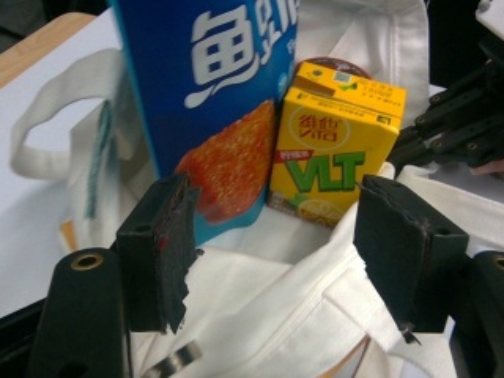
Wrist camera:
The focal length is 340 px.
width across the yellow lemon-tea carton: 6.1 cm
